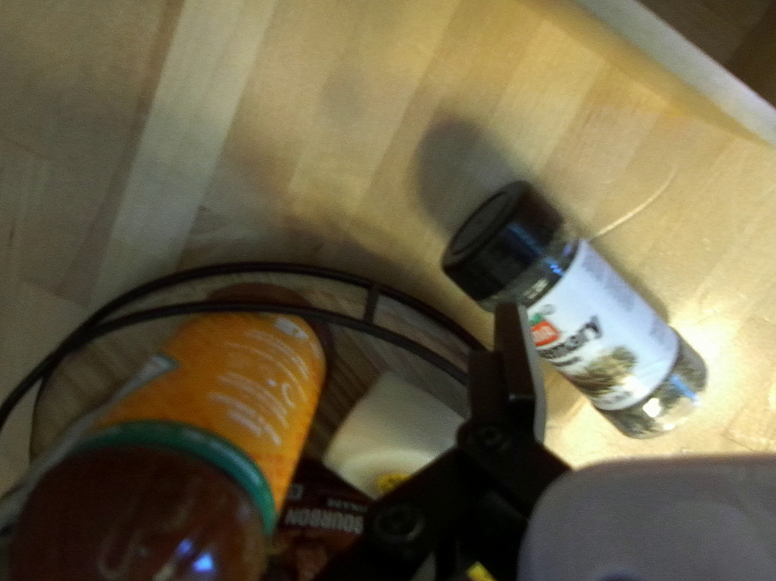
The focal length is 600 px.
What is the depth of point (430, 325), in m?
0.240
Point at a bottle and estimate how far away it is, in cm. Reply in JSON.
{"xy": [152, 507], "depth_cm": 12.9}
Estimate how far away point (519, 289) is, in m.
0.203
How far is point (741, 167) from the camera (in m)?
0.232
